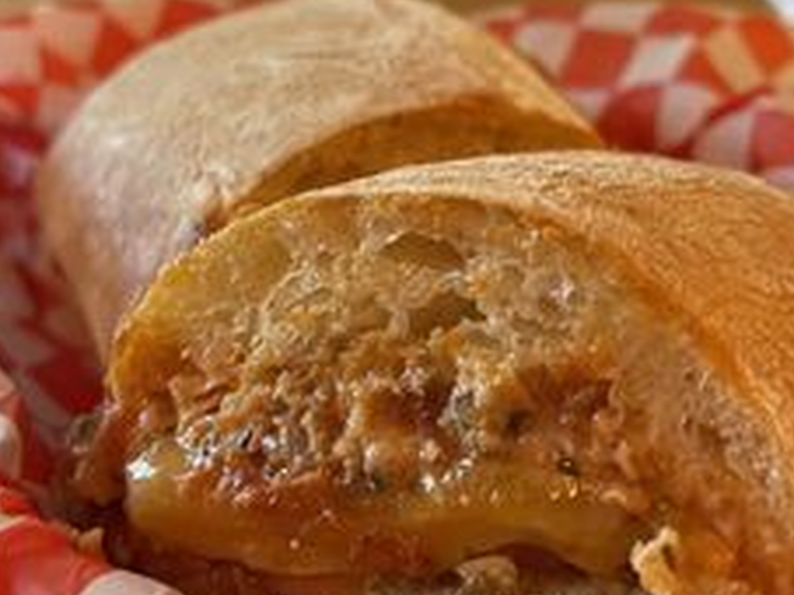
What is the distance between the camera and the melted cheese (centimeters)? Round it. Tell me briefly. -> Its depth is about 29 cm.
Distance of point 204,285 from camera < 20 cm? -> no
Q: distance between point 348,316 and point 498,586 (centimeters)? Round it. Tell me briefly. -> Roughly 4 cm.
